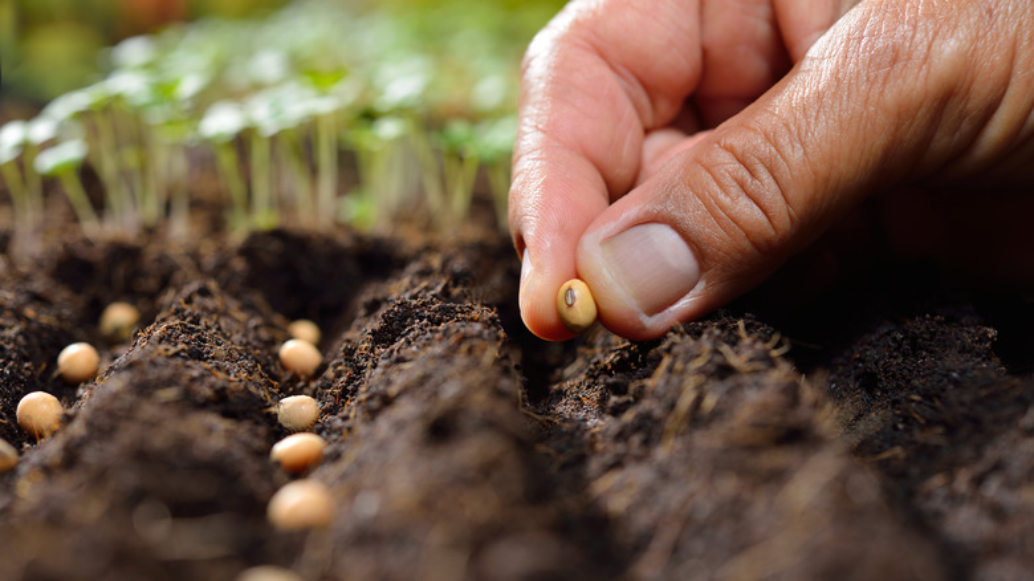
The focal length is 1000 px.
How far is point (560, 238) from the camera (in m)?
0.191
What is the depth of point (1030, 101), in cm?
17.6
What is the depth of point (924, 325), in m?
0.179
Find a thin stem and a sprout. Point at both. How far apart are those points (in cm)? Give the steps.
Thin stem: pixel (110, 166), depth ≈ 28.8 cm
Sprout: pixel (226, 151), depth ≈ 27.2 cm
Difference in the image plane ≈ 3.8 cm
Depth difference = 28.8 - 27.2 = 1.6 cm
Straight-line distance = sqrt(difference in the image plane^2 + depth difference^2) = sqrt(3.8^2 + 1.6^2) = 4.1 cm
